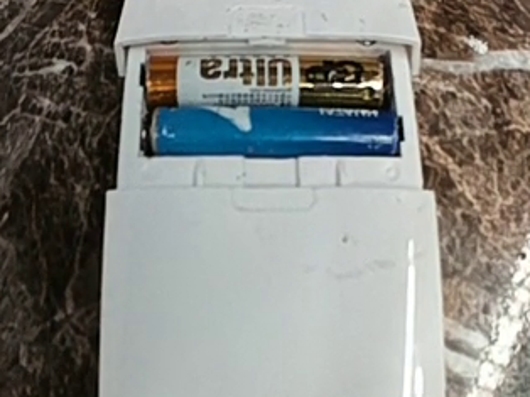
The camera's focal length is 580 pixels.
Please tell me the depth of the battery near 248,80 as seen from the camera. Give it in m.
0.096 m.

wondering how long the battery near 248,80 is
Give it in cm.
4.2 cm.

